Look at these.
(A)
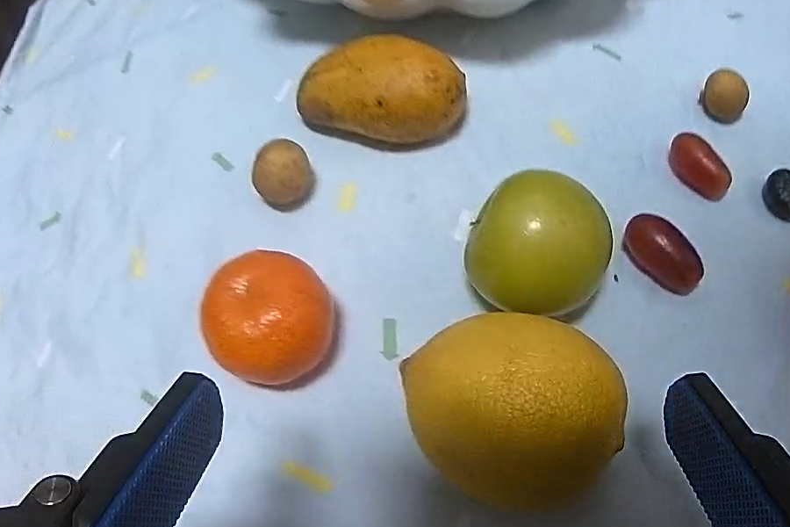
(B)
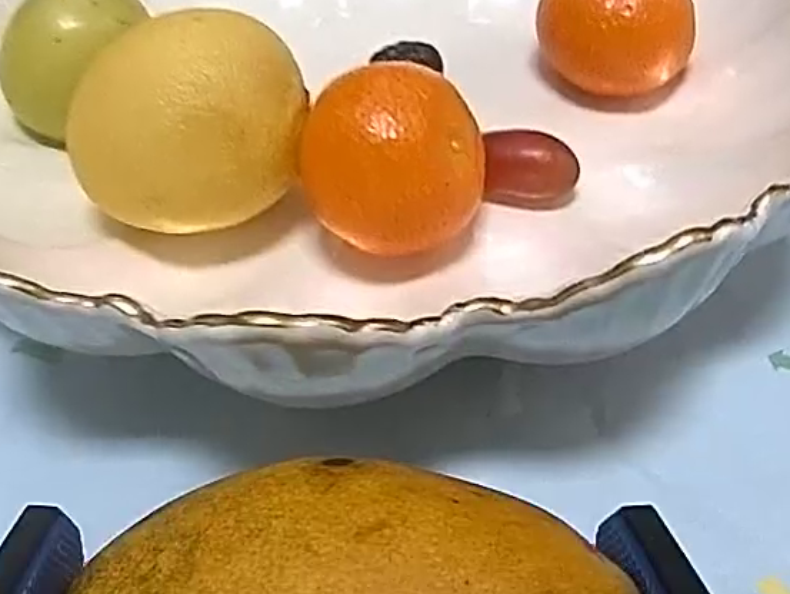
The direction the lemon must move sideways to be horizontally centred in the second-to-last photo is left.
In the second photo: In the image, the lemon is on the left.
